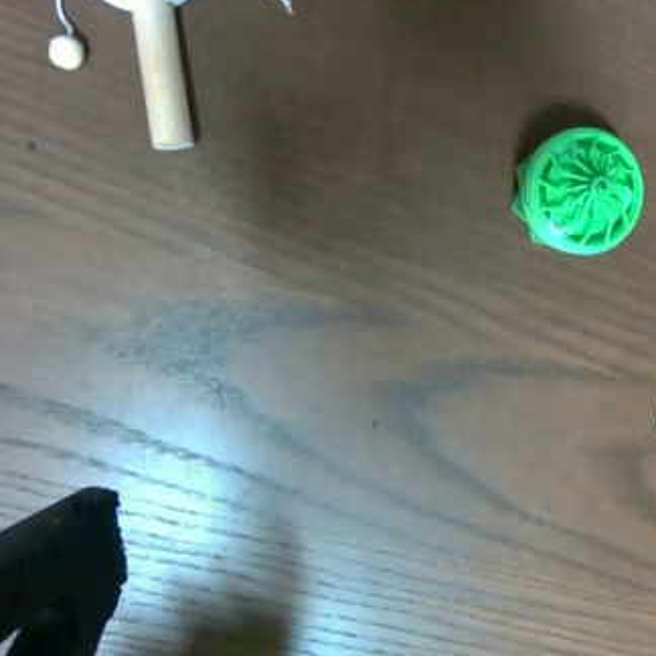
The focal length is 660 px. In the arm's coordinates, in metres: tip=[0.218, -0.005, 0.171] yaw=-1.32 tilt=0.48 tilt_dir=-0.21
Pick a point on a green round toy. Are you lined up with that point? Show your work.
Green round toy: pixel (580, 193)
Going straight down, the gripper lands at: (325, 359)
Offset right in the picture ≈ 0.098 m
Offset up in the picture ≈ 0.069 m
Picture right, in the arm's axes = (cos(yaw), sin(yaw)) = (cos(-1.32), sin(-1.32)) = (0.248, -0.969)
Picture up, in the arm's axes = (-sin(yaw), cos(yaw)) = (0.969, 0.248)
Move = offset right × picture right + offset up × picture up = 0.098 × (0.248, -0.969) + 0.069 × (0.969, 0.248) = (0.091, -0.078) m
New position = tip + move = (0.218, -0.005) + (0.091, -0.078) = (0.309, -0.083) m
Distance to move = √(0.091² + (-0.078)²) = 0.120 m
Lined up (within 0.02 m)? 0.120 ≥ 0.02, so no
